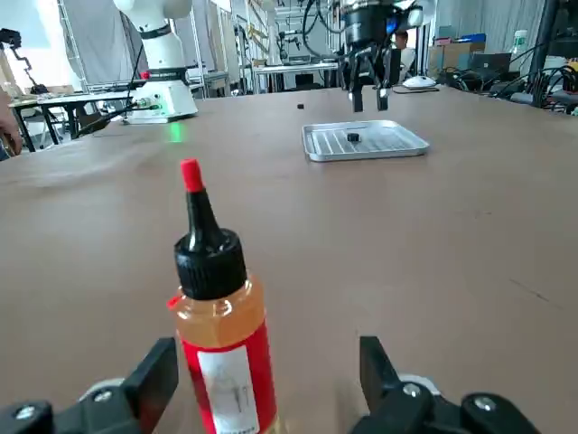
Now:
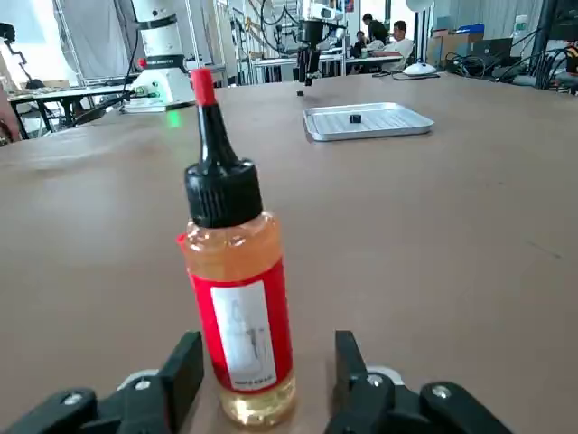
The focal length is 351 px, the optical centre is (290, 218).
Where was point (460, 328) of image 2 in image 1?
[439, 372]
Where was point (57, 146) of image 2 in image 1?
[59, 162]
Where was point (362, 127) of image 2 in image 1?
[360, 148]
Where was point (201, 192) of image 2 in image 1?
[189, 269]
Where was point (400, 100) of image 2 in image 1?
[398, 117]
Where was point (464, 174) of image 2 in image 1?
[456, 202]
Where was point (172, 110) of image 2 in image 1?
[174, 122]
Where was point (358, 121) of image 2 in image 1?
[356, 140]
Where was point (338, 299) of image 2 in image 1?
[325, 337]
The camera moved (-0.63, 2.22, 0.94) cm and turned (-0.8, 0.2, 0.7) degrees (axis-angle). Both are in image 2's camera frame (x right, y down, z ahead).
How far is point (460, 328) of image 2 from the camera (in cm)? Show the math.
Same point in image 1: (439, 372)
Lens distortion: small
Corrected for the turn = (439, 372) rotated by (0.8, -0.2, -0.7) degrees = (439, 364)
Shift in y = 364 - 328 = 36 px
Pixels from centre = 364 - 218 = 146 px
Depth = (focal length * move down - pixels from centre * move ahead) / shift = (351 * 2.22 - 146 * 0.94) / 36 = (779.22 - 137.24) / 36 = 641.98 / 36 = 17.8 cm
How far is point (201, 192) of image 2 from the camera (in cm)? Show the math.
Same point in image 1: (189, 269)
Lens distortion: small
Corrected for the turn = (189, 269) rotated by (0.8, -0.2, -0.7) degrees = (188, 265)
Shift in y = 265 - 192 = 73 px
Pixels from centre = 265 - 218 = 47 px
Depth = (focal length * move down - pixels from centre * move ahead) / shift = (351 * 2.22 - 47 * 0.94) / 73 = (779.22 - 44.18) / 73 = 735.04 / 73 = 10.1 cm
